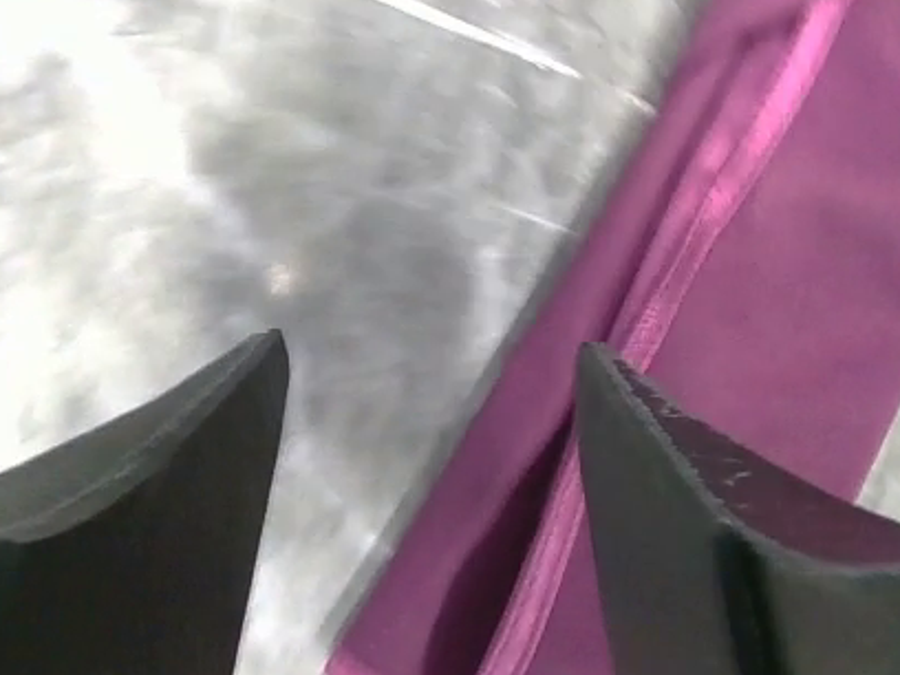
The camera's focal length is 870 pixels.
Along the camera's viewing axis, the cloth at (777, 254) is 0.199 m out.
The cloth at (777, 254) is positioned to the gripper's right.
